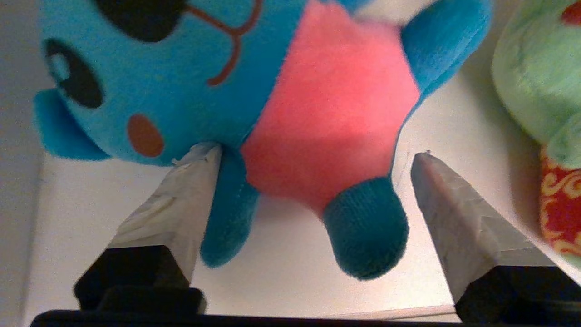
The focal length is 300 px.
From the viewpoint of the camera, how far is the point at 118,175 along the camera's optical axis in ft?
0.497

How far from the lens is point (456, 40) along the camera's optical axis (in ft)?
0.352

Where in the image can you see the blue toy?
(227,77)

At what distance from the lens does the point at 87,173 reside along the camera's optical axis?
149mm

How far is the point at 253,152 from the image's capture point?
128mm

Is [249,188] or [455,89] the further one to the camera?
[455,89]

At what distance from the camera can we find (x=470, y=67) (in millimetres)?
192

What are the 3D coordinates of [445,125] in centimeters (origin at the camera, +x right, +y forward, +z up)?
(9.7, 18.2, 2.5)

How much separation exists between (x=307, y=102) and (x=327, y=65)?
0.016 meters

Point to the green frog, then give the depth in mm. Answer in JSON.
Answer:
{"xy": [540, 90], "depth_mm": 154}

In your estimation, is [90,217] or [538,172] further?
[538,172]

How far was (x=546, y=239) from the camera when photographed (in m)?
0.174

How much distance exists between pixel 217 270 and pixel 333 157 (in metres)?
0.085

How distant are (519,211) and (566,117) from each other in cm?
6.0

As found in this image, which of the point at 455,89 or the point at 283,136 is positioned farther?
the point at 455,89

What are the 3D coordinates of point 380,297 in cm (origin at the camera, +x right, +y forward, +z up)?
(4.9, 16.1, -7.2)

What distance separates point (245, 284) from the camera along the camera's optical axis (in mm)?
152

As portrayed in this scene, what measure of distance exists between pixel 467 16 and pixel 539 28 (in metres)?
0.083

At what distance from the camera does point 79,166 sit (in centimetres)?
14.8
